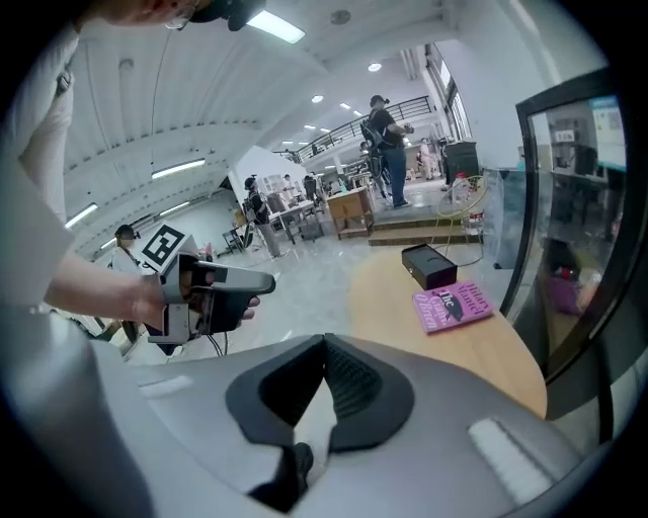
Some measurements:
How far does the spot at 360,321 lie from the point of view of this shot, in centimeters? approx. 52.6 cm
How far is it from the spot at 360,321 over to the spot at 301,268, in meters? approx. 1.784 m
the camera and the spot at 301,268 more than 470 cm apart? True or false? false
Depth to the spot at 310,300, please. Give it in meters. approx. 1.496 m
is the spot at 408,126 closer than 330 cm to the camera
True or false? true
